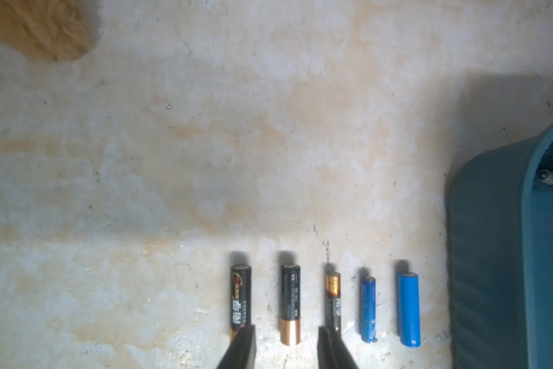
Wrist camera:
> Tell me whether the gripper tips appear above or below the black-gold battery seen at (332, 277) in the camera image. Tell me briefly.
In the camera image, the gripper tips are below the black-gold battery seen at (332, 277).
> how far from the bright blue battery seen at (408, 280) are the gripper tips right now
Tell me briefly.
Roughly 11.7 cm.
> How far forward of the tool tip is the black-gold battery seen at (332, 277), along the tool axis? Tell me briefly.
Approximately 6.8 cm.
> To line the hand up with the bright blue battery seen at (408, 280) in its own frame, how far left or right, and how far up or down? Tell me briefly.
You'd move 8.2 cm right and 4.2 cm down.
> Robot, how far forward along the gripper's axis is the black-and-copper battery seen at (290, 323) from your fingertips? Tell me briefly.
Still 4.7 cm.
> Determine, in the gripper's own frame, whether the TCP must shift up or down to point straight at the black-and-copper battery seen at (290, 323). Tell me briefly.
Go down.
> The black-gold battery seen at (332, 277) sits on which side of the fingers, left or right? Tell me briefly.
My answer: right.
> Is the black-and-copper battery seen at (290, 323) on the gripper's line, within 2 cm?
nope
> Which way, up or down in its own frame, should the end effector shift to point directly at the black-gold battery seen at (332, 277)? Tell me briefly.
Go down.
